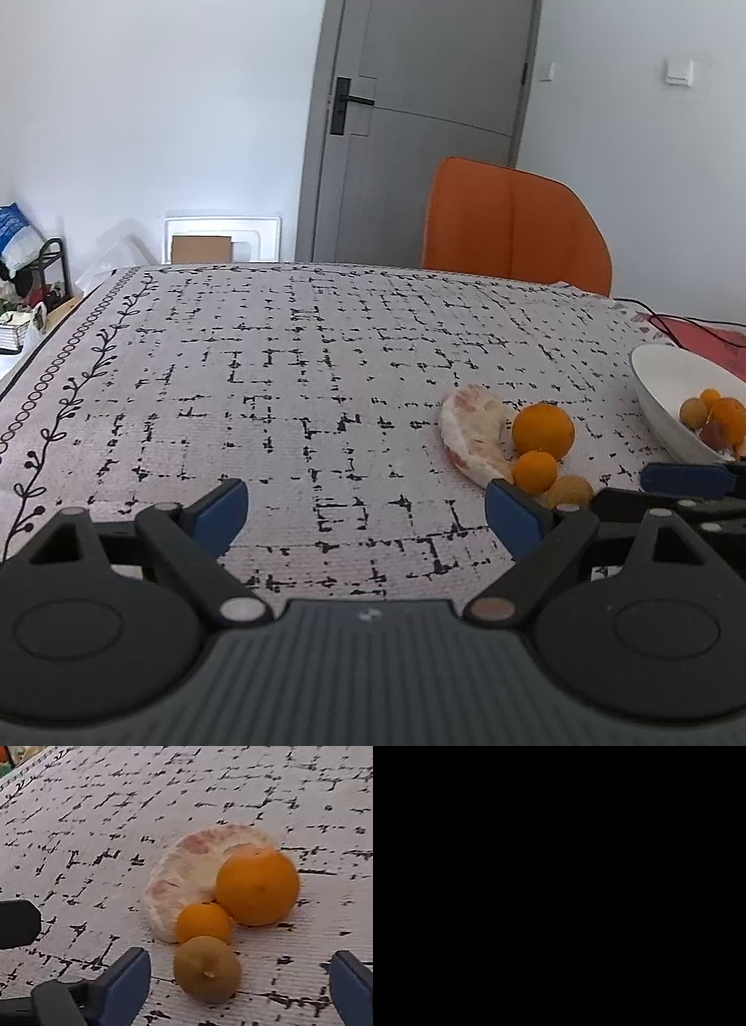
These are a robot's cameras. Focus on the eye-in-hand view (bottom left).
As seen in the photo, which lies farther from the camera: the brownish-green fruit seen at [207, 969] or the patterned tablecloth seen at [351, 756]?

the patterned tablecloth

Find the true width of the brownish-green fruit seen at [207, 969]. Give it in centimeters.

about 2.7cm

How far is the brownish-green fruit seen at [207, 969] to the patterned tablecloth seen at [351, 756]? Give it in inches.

about 9.2in

